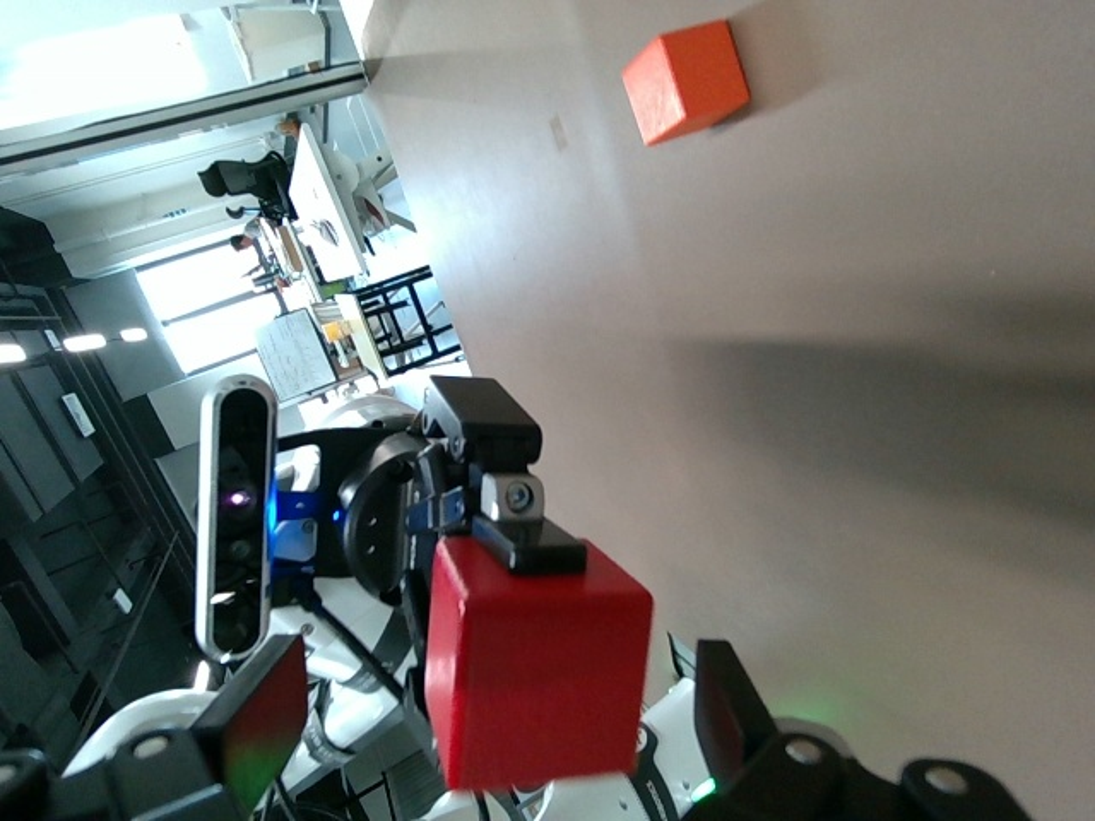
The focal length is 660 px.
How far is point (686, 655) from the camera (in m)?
0.856
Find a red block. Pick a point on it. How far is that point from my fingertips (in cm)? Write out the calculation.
Where the fingertips would meet: pixel (508, 654), depth ~ 16.4 cm
Red block: pixel (534, 657), depth ~ 18.0 cm
Ahead = object depth - fingertip depth = 18.0 - 16.4 = 1.6 cm
Right of the fingertips ~ 0.6 cm
Down from the fingertips ~ 0.7 cm
Straight-line distance = sqrt(ahead**2 + right**2 + down**2) = sqrt(1.6**2 + 0.6**2 + 0.7**2) = 1.8 cm
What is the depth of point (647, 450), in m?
0.712
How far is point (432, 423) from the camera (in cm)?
27.7
